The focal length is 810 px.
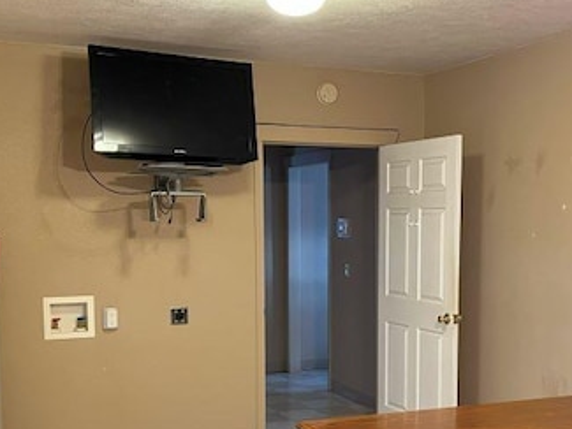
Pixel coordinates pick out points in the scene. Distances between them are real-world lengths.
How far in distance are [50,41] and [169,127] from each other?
77cm

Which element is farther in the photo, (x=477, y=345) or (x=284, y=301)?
(x=284, y=301)

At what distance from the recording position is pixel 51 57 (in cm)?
470

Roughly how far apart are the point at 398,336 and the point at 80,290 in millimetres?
1992

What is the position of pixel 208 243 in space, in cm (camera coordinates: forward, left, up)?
(506, 47, -18)

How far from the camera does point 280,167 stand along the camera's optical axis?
796 cm

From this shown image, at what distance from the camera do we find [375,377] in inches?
245

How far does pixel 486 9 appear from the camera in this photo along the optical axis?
379 cm

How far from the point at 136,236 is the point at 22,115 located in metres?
0.91

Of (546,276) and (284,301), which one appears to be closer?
(546,276)

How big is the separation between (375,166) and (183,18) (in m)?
2.58

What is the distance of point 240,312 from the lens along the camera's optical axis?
5136 millimetres

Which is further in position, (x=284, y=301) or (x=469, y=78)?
(x=284, y=301)

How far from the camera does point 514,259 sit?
4.62 meters

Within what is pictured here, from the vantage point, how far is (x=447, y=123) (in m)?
5.27

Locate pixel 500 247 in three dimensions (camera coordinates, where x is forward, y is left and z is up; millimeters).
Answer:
(4739, -1264, -191)

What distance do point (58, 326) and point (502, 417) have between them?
2735mm

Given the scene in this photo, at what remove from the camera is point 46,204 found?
184 inches

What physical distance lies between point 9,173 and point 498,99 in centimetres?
279

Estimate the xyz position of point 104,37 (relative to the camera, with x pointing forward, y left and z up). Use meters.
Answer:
(4.43, 0.94, 0.91)

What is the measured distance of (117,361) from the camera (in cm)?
483
